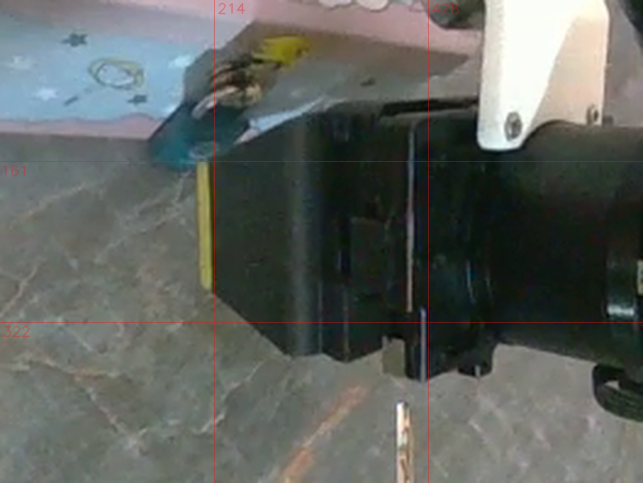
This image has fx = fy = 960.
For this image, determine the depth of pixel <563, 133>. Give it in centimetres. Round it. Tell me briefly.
22cm from the camera.

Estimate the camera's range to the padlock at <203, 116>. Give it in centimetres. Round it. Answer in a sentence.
Its depth is about 30cm.

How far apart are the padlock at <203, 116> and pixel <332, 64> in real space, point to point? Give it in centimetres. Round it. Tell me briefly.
Roughly 4cm.

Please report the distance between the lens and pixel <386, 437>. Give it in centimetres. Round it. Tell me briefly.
Depth: 33cm.

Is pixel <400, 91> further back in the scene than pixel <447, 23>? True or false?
true

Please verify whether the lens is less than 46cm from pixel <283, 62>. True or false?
true

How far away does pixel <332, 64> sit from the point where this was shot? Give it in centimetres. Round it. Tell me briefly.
Close to 30cm.

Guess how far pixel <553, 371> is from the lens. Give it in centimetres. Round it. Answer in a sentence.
I'd say 40cm.

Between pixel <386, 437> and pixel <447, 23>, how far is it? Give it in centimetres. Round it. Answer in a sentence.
They're about 15cm apart.

